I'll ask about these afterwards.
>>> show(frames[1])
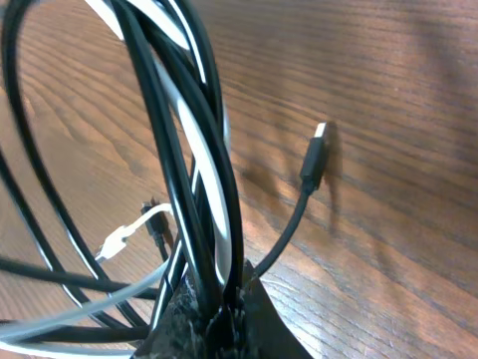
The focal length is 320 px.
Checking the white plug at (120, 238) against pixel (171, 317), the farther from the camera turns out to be the white plug at (120, 238).
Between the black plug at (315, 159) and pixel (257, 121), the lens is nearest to the black plug at (315, 159).
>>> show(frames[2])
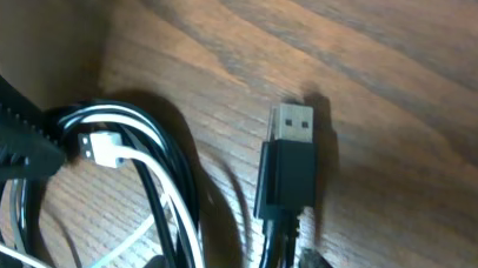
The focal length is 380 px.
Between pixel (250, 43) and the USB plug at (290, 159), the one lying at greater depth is pixel (250, 43).
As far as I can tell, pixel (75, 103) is 166 mm from the camera.
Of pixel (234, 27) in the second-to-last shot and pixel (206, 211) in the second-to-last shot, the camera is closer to pixel (206, 211) in the second-to-last shot.
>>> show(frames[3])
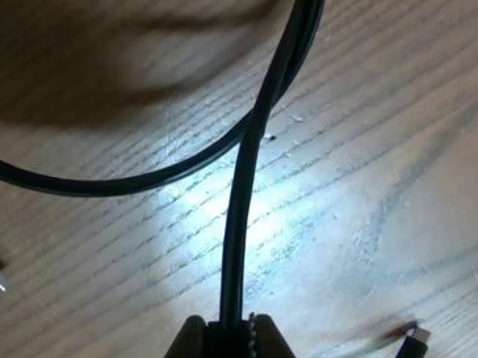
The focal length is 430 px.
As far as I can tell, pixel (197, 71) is 137 mm from the camera.
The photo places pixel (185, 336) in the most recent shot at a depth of 80 mm.
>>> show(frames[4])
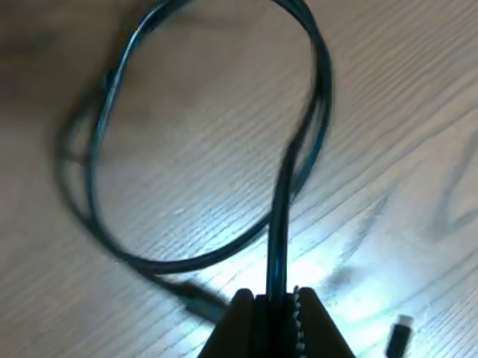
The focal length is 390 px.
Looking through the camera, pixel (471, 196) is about 255 mm away.
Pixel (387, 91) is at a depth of 234 mm.
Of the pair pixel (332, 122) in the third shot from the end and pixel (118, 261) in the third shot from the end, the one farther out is pixel (118, 261) in the third shot from the end.
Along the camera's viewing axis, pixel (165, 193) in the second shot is 149 mm out.
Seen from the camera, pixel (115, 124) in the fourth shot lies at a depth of 208 mm.
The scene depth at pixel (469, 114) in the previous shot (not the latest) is 170 mm.
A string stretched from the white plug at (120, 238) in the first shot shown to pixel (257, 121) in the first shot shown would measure 136 mm.
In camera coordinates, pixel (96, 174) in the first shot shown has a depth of 272 mm.
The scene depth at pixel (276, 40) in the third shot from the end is 143 mm.
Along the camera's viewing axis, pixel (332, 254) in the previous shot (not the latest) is 180 mm out.
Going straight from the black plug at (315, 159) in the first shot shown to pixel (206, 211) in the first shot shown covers 119 mm.
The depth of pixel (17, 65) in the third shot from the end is 191 mm.
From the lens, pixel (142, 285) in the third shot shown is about 162 mm away.
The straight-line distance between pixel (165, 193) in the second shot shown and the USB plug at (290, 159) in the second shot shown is 54 mm.
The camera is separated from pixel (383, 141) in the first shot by 187 mm.
